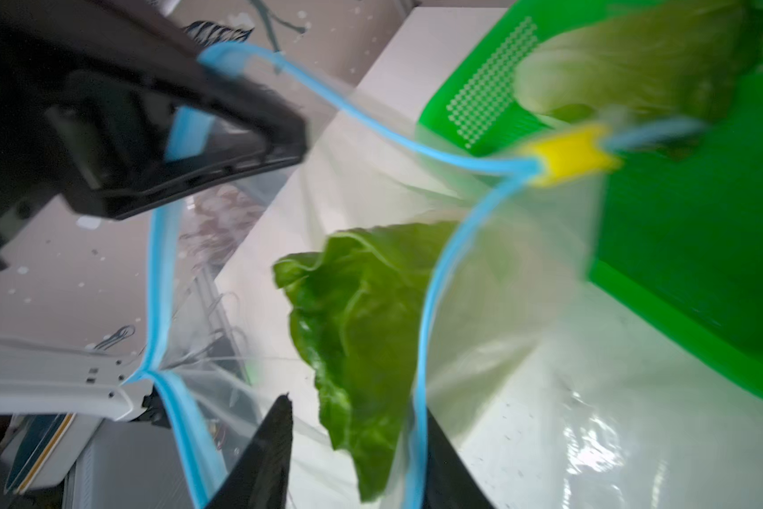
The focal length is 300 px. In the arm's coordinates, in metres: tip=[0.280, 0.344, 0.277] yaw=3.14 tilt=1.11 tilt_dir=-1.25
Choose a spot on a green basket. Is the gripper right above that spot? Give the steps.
Green basket: at (682, 261)
Going straight down, the gripper lands at: (496, 428)
Error right in the image ≈ 0.178 m
Error up in the image ≈ 0.114 m
Image right, in the arm's axes = (cos(yaw), sin(yaw)) = (cos(3.14), sin(3.14)) = (-1.000, 0.002)
Image up, in the arm's axes = (-sin(yaw), cos(yaw)) = (-0.002, -1.000)
Move = error right * image right + error up * image up = 0.178 * (-1.000, 0.002) + 0.114 * (-0.002, -1.000) = (-0.178, -0.114) m
Target = tip + move = (0.280, 0.344) + (-0.178, -0.114) = (0.102, 0.230) m
Distance to move = sqrt((-0.178)^2 + (-0.114)^2) = 0.211 m
Lined up (within 0.02 m)? 0.211 >= 0.02, so no
